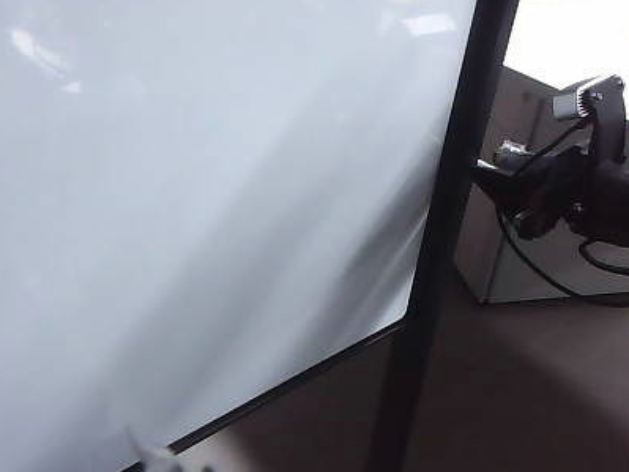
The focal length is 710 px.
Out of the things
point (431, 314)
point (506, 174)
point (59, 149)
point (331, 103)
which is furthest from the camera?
point (431, 314)

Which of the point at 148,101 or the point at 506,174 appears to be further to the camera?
the point at 506,174

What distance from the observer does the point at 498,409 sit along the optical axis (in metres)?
1.61

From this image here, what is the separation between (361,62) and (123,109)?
19.7 centimetres

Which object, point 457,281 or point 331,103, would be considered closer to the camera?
point 331,103

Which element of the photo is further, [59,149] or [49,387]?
[49,387]

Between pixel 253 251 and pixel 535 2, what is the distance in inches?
48.27

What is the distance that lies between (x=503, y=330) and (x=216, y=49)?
59.93 inches

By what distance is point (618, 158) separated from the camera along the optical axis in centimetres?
60.7

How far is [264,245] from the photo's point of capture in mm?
561

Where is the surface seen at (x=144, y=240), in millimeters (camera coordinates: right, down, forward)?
(-115, 3, 474)

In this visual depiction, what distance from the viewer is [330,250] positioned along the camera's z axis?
62.3cm

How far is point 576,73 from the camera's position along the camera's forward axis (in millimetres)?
1213

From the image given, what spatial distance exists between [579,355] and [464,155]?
126.3 cm

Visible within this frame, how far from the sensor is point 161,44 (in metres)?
0.41

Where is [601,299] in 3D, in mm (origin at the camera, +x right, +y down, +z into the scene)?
(748, 163, 1960)

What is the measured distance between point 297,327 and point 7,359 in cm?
27.0

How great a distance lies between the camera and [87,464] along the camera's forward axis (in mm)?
547

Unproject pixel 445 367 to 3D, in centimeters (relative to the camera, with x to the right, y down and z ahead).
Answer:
(30.1, 30.2, 170.5)

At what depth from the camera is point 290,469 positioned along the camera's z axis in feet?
4.63

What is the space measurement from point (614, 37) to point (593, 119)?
90.2cm

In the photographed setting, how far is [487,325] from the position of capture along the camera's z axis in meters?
1.83

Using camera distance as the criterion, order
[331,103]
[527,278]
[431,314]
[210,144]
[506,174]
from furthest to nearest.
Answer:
[527,278]
[431,314]
[506,174]
[331,103]
[210,144]
